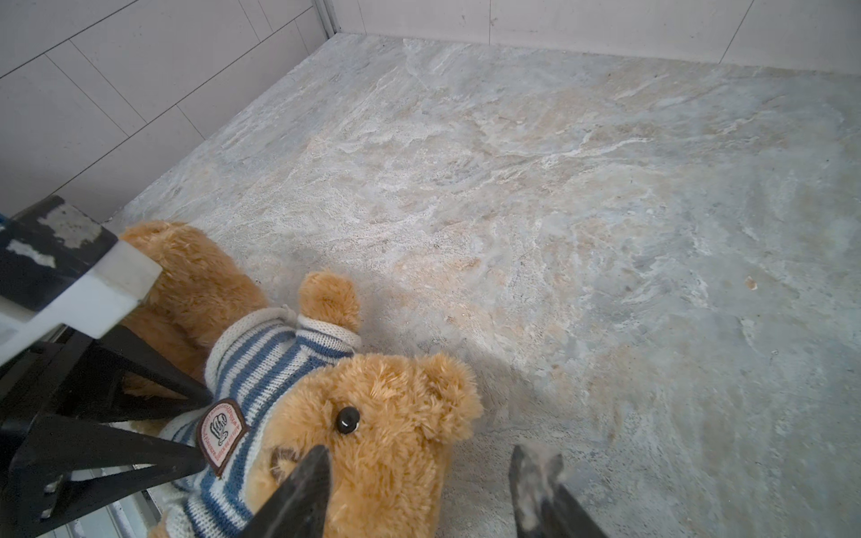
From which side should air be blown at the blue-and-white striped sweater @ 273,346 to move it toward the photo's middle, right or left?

left

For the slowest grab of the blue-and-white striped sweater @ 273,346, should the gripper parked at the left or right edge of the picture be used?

right

